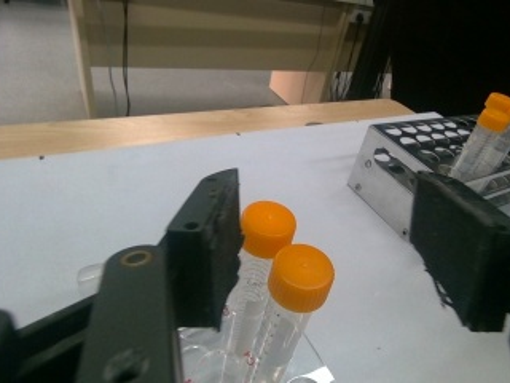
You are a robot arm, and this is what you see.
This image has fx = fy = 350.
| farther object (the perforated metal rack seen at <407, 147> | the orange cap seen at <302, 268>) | The perforated metal rack |
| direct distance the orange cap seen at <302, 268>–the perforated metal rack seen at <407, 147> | 9 inches |
